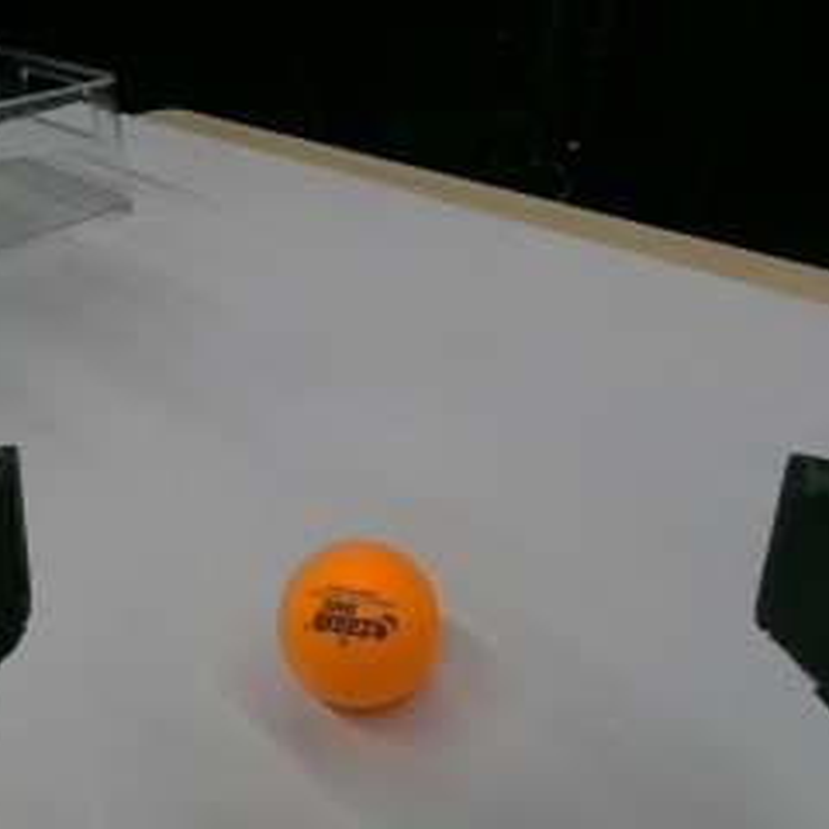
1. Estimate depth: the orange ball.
approx. 16.9 cm
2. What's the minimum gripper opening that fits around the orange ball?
approx. 3.8 cm
